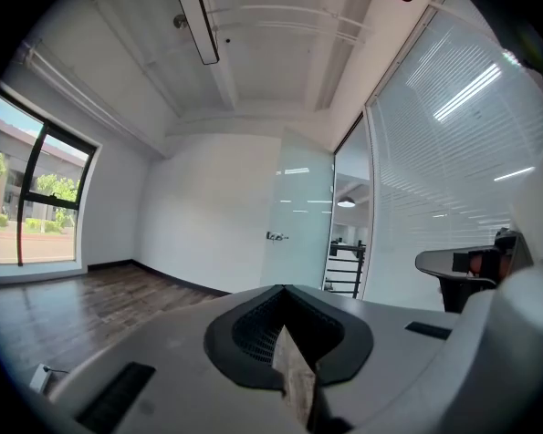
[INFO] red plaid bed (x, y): Not in this picture.
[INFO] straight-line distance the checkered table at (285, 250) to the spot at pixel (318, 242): No checkered table visible.
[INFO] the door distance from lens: 1.5m.
